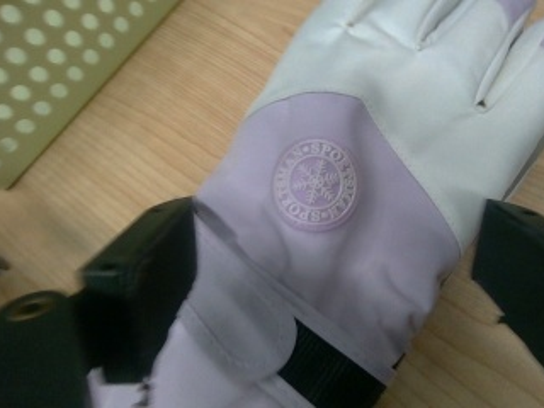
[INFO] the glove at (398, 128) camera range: 12.3 cm.
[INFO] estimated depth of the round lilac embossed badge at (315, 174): 11.8 cm.
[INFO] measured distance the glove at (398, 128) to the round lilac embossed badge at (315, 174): 3.2 cm.
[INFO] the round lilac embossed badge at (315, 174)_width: 2.7 cm.
